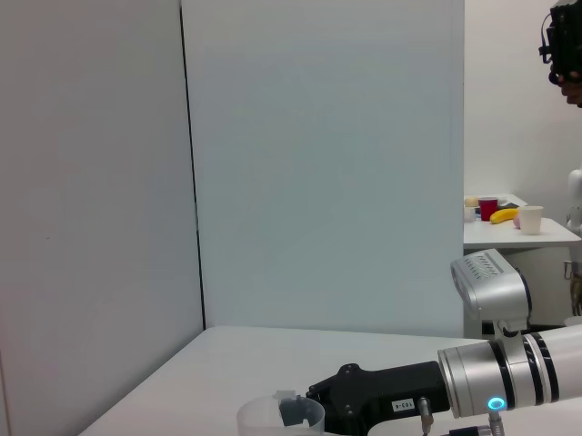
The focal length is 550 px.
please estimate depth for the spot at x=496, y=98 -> 224.7 cm
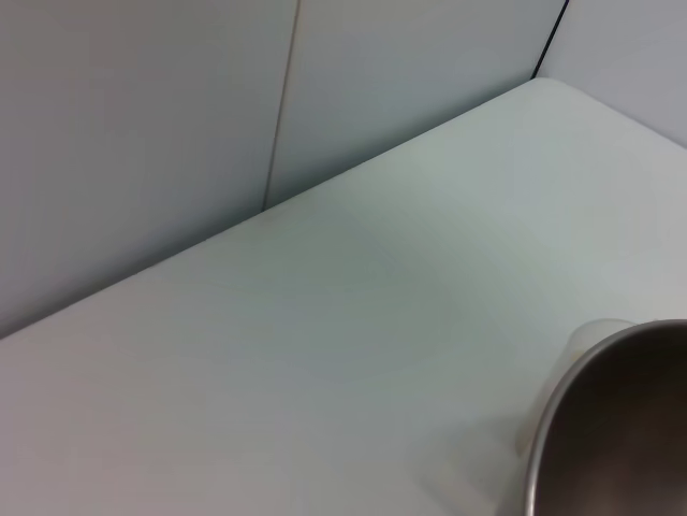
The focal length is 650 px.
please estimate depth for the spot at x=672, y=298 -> 48.2 cm
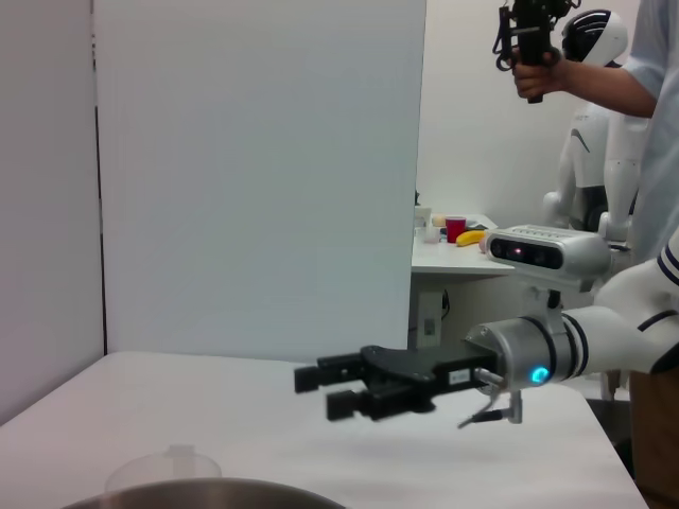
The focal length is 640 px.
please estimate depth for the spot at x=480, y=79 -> 230.5 cm
